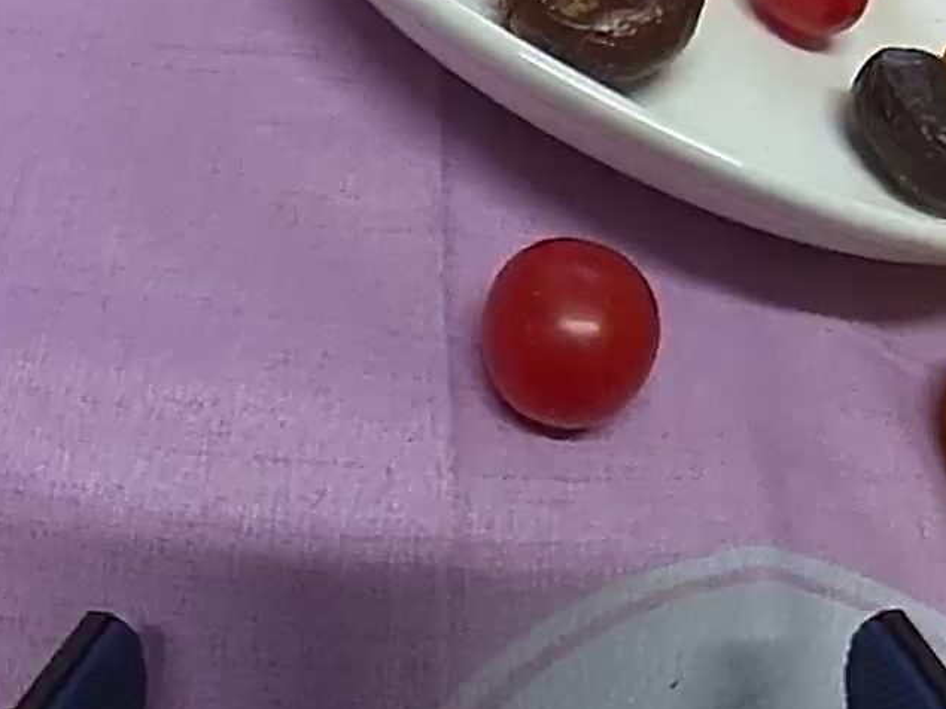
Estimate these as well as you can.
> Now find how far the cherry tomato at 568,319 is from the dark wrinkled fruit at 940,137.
4.1 in
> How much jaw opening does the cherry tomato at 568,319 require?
Just about 1.1 in.
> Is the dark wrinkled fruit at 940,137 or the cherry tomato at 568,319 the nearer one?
The cherry tomato is in front.
